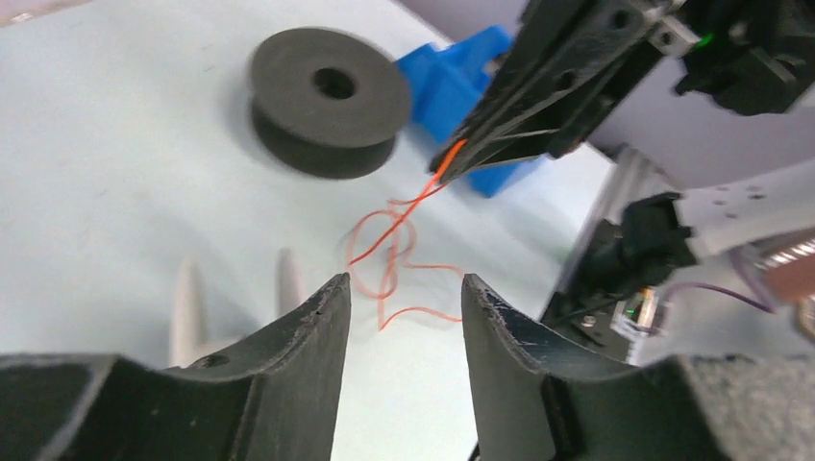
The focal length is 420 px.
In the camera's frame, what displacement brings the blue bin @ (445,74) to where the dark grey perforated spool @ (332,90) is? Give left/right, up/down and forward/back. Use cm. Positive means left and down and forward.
(14, 2, 0)
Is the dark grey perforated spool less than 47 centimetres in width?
yes
